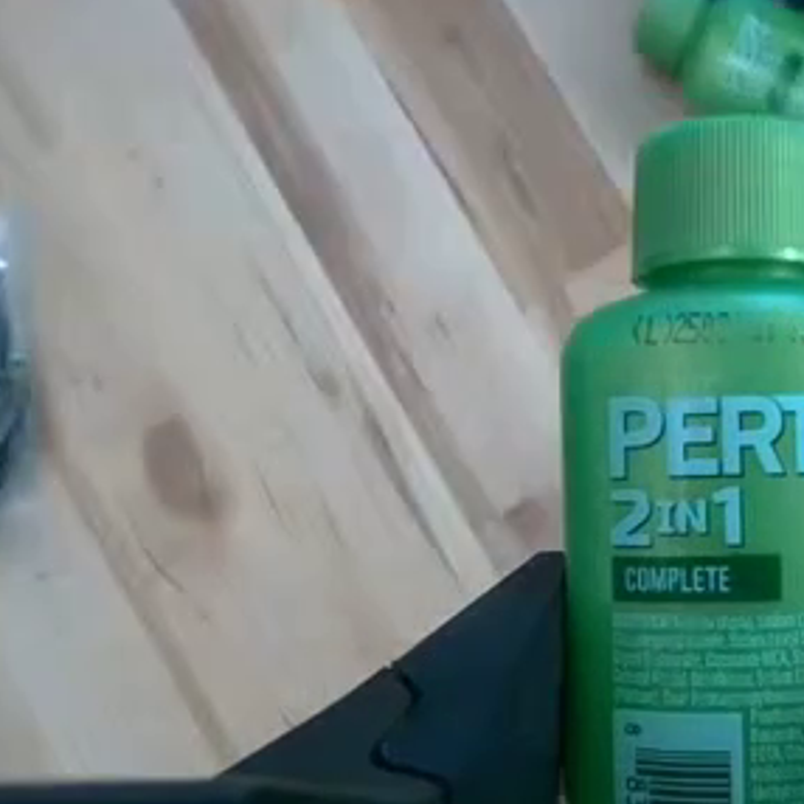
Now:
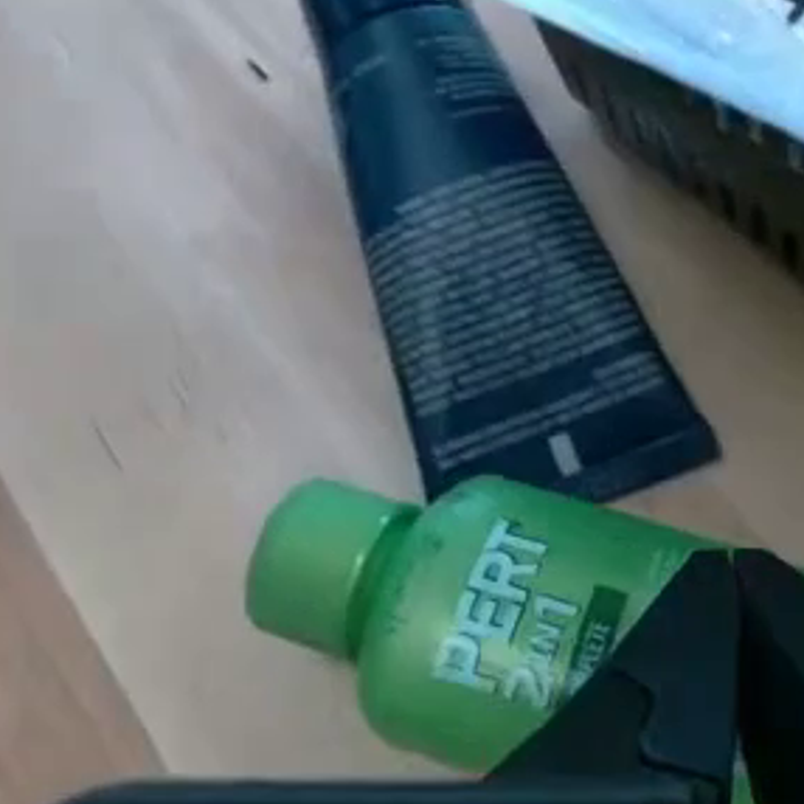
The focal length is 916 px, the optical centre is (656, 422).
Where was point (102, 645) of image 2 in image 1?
[535, 45]
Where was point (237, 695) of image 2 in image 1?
[602, 78]
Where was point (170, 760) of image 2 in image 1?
[570, 102]
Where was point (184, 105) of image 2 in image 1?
out of view
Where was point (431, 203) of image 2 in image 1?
out of view
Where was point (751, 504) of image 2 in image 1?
out of view
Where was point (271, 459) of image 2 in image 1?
out of view
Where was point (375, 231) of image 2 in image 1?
out of view
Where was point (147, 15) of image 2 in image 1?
out of view
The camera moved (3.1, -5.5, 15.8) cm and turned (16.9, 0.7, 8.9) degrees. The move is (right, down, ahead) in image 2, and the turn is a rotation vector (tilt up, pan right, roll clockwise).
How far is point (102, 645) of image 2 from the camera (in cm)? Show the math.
Same point in image 1: (535, 45)
Lens distortion: small
Without the rotation = (535, 45) rotated by (-16.9, -0.7, -8.9) degrees = (499, 355)
Shift in x = 499 - 102 = 397 px
Pixels from centre = 499 - 656 = -157 px
Depth = (focal length · move right - pixels from centre · move ahead) / shift = (916 · 3.1 - (-157) · 15.8) / 397 = (2839.6 - (-2480.6)) / 397 = 5320.2 / 397 = 13.4 cm
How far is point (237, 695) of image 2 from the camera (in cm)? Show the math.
Same point in image 1: (602, 78)
Lens distortion: small
Without the rotation = (602, 78) rotated by (-16.9, -0.7, -8.9) degrees = (565, 374)
Shift in x = 565 - 237 = 328 px
Pixels from centre = 565 - 656 = -91 px
Depth = (focal length · move right - pixels from centre · move ahead) / shift = (916 · 3.1 - (-91) · 15.8) / 328 = (2839.6 - (-1437.8)) / 328 = 4277.4 / 328 = 13.0 cm
